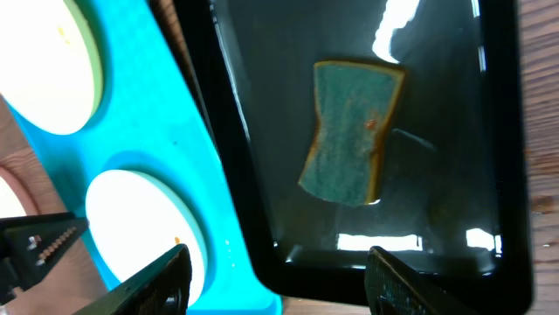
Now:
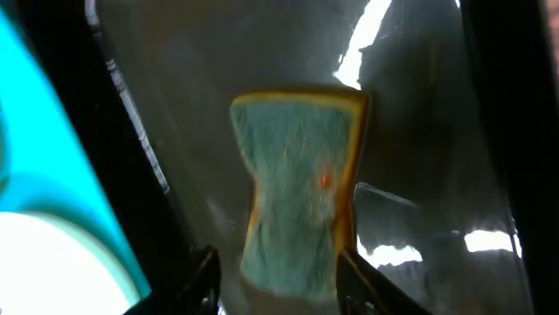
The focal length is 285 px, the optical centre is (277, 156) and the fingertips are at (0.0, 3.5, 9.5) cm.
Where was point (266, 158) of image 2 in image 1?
[333, 105]
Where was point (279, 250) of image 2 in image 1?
[332, 170]
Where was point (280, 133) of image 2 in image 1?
[347, 88]
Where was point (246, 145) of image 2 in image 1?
[320, 95]
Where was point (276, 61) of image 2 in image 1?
[344, 40]
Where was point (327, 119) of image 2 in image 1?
[380, 82]
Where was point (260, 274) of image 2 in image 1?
[315, 186]
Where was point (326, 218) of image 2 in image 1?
[367, 151]
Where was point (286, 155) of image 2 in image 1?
[348, 103]
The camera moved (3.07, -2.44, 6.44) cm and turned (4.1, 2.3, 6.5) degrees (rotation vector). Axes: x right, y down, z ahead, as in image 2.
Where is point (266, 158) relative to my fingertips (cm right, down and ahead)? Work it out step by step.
In image 1: (333, 105)
Lens distortion: small
Corrected for the turn = (333, 105) rotated by (-4.1, -2.3, -6.5) degrees = (316, 121)
Shift in x = 316 - 266 = 50 px
Pixels from centre = 316 - 277 = 39 px
Depth = (focal length * move right - pixels from centre * move ahead) / shift = (285 * 3.07 - 39 * 6.44) / 50 = (874.95 - 251.16) / 50 = 623.79 / 50 = 12.5 cm
Right of the camera = (x - centre x) * depth / focal length = (266 - 277) * 12.5 / 285 = -0.5 cm
Down from the camera = (y - centre y) * depth / focal length = (158 - 156) * 12.5 / 285 = 0.1 cm
Offset = (right, down, depth) - fingertips = (-0.5, 0.1, 12.5) - (0.0, 3.5, 9.5) = (-0.5, -3.4, 3.0) cm
Between the fingers? no
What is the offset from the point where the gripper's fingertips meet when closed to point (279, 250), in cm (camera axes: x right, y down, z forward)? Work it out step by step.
In image 1: (332, 170)
Lens distortion: small
Corrected for the turn = (332, 170) rotated by (-4.1, -2.3, -6.5) degrees = (323, 185)
Shift in y = 185 - 250 = -65 px
Pixels from centre = 185 - 156 = 29 px
Depth = (focal length * move down - pixels from centre * move ahead) / shift = (285 * (-2.44) - 29 * 6.44) / (-65) = (-695.4 - 186.76) / (-65) = -882.16 / (-65) = 13.6 cm
Right of the camera = (x - centre x) * depth / focal length = (279 - 277) * 13.6 / 285 = 0.1 cm
Down from the camera = (y - centre y) * depth / focal length = (250 - 156) * 13.6 / 285 = 4.5 cm
Offset = (right, down, depth) - fingertips = (0.1, 4.5, 13.6) - (0.0, 3.5, 9.5) = (0.1, 1.0, 4.1) cm
Between the fingers? no
